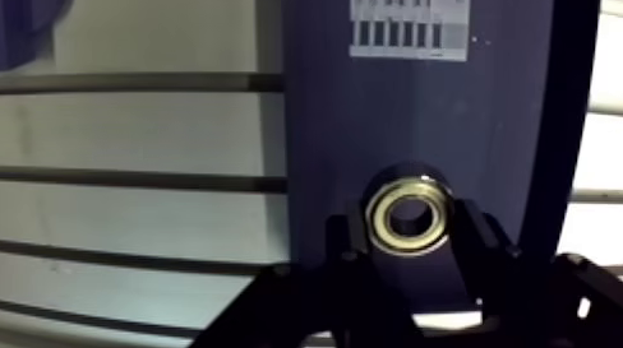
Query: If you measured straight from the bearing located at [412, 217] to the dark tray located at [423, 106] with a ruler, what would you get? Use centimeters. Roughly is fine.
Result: About 5 centimeters.
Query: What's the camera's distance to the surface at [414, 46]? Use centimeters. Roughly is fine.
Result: That's 20 centimeters.
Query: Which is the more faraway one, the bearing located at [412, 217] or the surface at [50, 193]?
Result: It would be the surface at [50, 193].
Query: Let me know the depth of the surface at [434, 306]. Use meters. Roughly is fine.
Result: The surface at [434, 306] sits about 0.24 meters away.
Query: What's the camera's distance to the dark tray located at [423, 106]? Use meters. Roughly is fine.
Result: The camera is 0.21 meters from the dark tray located at [423, 106].
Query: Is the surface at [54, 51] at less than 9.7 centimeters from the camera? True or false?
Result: false
